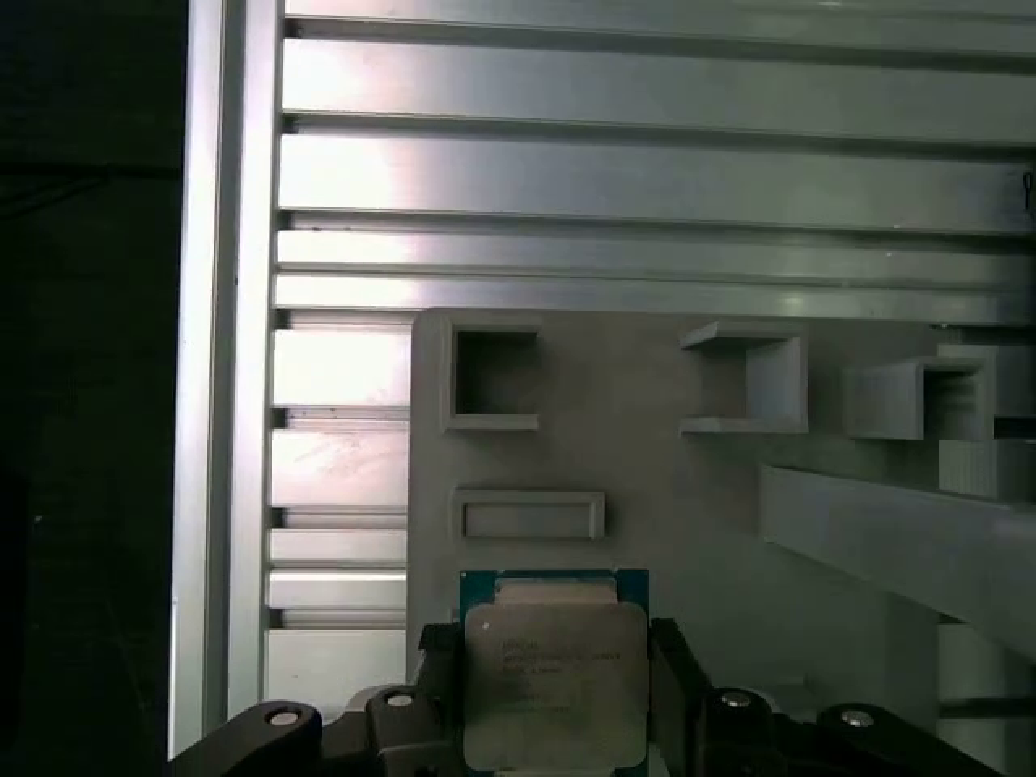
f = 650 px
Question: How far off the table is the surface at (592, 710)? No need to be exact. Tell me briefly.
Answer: Its height is 11 cm.

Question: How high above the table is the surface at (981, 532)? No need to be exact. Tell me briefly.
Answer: It's 13 cm up.

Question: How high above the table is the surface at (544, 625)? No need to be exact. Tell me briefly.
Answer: It's 11 cm up.

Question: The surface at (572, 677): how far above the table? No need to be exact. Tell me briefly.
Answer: It's 11 cm up.

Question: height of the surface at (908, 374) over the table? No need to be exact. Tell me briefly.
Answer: Its height is 4 cm.

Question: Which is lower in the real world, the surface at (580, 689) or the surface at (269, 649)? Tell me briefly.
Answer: The surface at (269, 649) is lower.

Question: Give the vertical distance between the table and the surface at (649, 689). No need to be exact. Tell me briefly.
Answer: Its height is 11 cm.

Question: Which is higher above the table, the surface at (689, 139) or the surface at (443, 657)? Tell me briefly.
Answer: The surface at (443, 657) is higher.

